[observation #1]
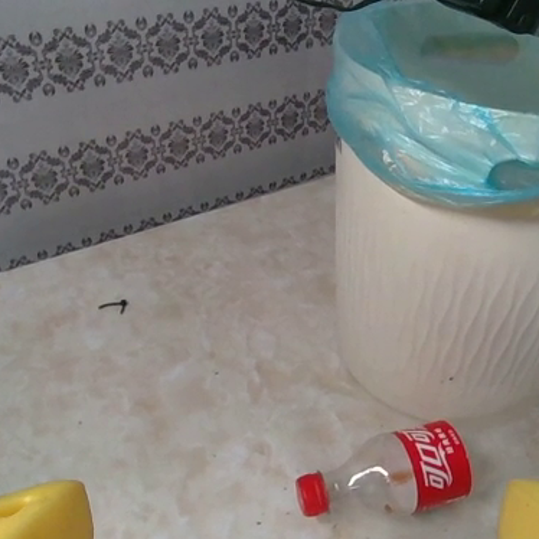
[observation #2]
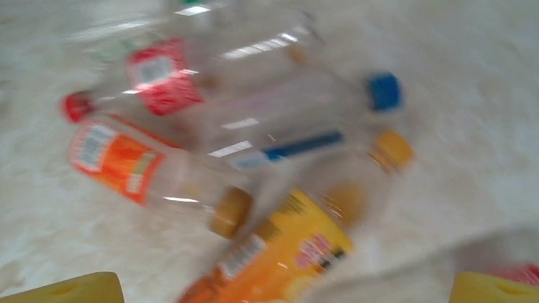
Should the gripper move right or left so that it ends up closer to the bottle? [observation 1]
Right
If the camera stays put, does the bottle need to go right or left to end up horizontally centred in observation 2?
Right
